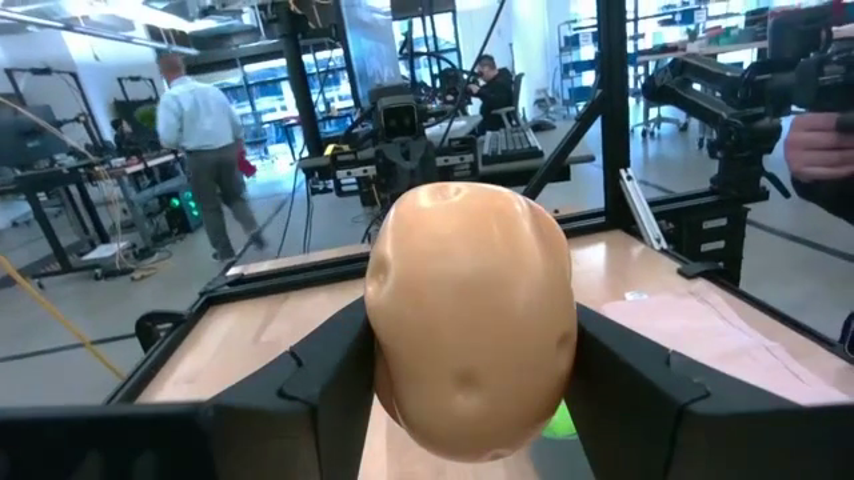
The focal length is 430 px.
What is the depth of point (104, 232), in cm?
375.0
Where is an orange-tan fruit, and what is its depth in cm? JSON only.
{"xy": [470, 320], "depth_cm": 7.7}
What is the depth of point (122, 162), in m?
3.592
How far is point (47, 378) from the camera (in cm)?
225.3
